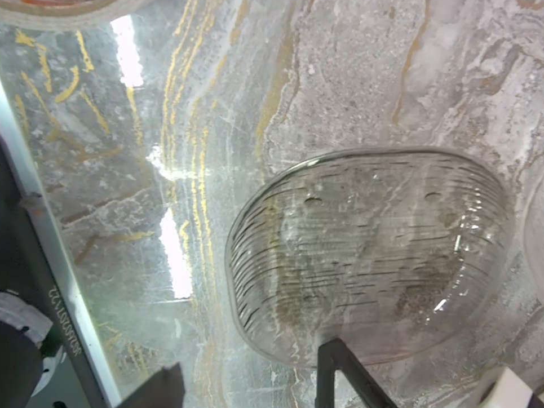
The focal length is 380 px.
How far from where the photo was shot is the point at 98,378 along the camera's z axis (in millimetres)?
259

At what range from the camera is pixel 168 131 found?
18.0cm

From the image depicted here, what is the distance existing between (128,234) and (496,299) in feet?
0.732

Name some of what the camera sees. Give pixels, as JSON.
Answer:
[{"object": "ribbed clear glass plate", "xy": [368, 248]}]

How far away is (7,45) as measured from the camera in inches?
6.52

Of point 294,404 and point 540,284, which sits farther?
point 294,404

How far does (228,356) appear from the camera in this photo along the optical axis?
25.3cm

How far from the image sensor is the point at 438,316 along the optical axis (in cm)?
24.0

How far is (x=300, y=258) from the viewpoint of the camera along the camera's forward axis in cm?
21.5

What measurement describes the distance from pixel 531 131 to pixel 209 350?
0.719 feet

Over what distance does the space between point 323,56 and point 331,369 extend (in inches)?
6.56

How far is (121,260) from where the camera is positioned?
21.6cm

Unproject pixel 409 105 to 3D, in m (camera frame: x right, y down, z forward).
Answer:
(0.066, -0.044, 0.169)

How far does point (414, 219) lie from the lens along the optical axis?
0.202m

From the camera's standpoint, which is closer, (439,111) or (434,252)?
(439,111)

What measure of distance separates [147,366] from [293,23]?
201 millimetres

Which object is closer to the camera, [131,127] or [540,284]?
[131,127]

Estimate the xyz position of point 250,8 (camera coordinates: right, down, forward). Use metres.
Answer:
(-0.008, -0.073, 0.153)
